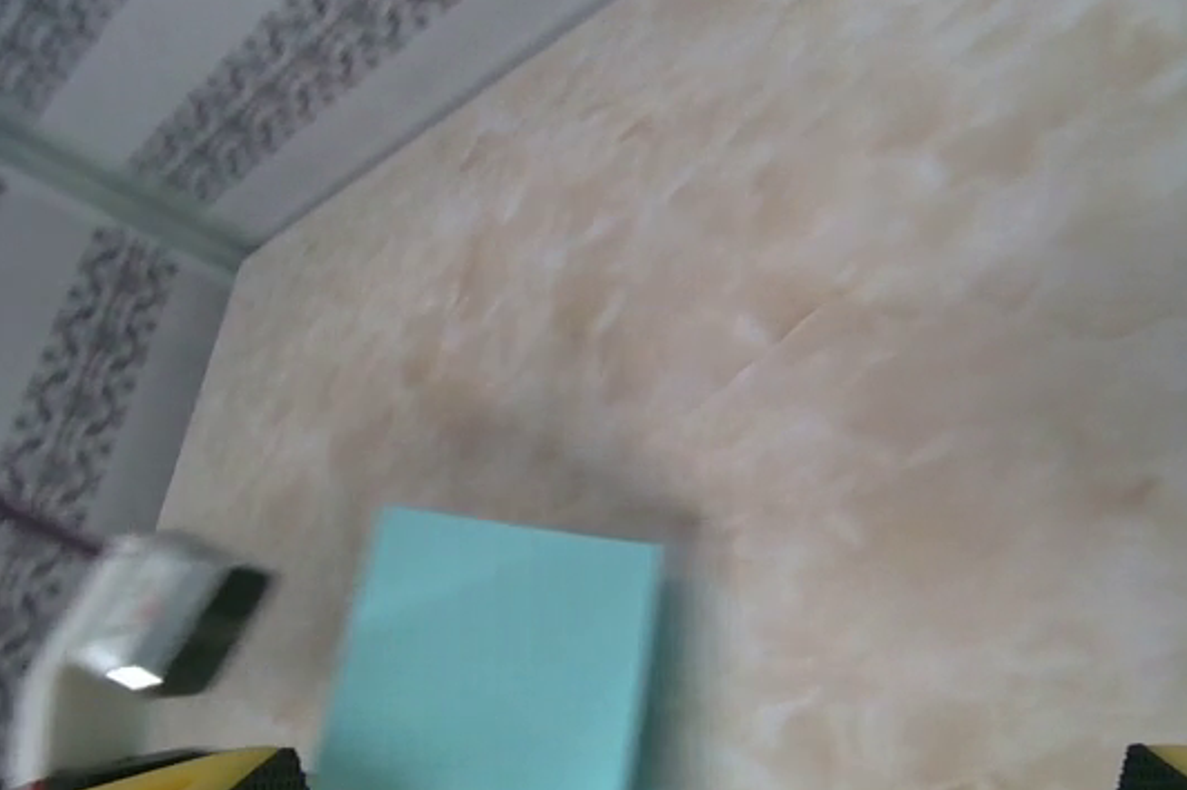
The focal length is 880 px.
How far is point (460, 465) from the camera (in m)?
0.437
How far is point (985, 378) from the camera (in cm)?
26.7
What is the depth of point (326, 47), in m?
0.605
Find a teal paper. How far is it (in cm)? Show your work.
Location: (483, 715)
Endpoints: (324, 734), (629, 779)
Size in pixels = √((629 − 324)² + (779 − 734)²) = 308 px
Physical size ≈ 9.6 cm
Distance from the camera = focal length × physical size / size in pixels = 880 × 9.6 / 308 = 27.4 cm
